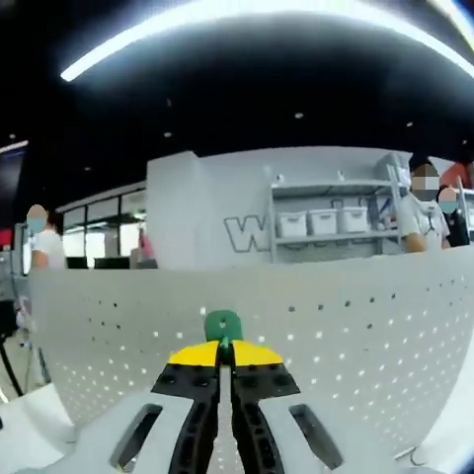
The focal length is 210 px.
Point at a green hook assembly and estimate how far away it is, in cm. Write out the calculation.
Pixel: (223, 324)
Edge pixels: (206, 339), (242, 335)
Apparent span = √((242 - 206)² + (339 - 335)²) = 36 px
True span ≈ 2.3 cm
Depth = focal length · true span / apparent span = 210 · 2.3 / 36 = 13.4 cm
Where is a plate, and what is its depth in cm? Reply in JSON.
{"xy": [379, 336], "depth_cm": 14.5}
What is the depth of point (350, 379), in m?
0.148
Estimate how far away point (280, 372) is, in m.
0.071
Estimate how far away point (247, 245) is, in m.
2.715
